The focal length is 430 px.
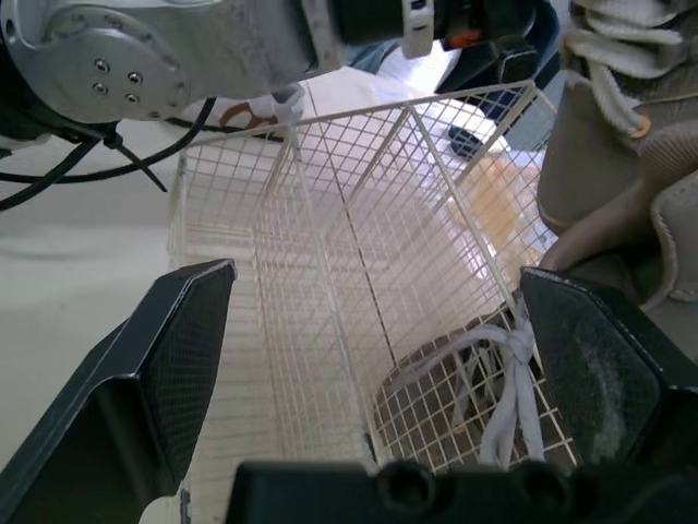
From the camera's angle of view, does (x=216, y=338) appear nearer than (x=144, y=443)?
No

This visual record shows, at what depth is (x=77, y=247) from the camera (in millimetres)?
297

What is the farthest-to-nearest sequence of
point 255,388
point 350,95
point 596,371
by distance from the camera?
point 350,95 > point 255,388 > point 596,371

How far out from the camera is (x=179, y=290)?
7.4 cm

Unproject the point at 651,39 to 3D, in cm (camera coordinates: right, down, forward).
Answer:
(10.7, -8.0, 15.0)

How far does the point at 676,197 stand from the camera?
0.327 ft

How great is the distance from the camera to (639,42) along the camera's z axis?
15.2cm

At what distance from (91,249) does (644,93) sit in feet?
1.085

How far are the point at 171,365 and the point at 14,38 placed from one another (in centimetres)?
16.1

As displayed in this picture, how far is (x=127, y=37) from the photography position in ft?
0.496

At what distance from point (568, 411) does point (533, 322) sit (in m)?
0.022

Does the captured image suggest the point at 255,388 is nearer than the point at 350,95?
Yes

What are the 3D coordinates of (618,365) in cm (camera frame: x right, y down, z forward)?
(4.3, 1.6, 6.7)

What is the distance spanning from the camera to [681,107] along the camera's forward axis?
0.501 ft

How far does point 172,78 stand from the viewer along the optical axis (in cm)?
16.5

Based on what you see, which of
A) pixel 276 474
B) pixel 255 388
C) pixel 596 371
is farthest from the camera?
pixel 255 388

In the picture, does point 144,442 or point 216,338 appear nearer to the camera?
point 144,442

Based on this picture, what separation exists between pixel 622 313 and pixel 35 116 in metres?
0.226

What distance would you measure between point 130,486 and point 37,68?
16.9cm

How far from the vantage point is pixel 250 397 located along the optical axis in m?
0.278

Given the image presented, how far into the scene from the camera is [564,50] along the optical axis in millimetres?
161

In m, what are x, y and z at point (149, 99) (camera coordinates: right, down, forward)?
(-0.082, -0.066, 0.172)
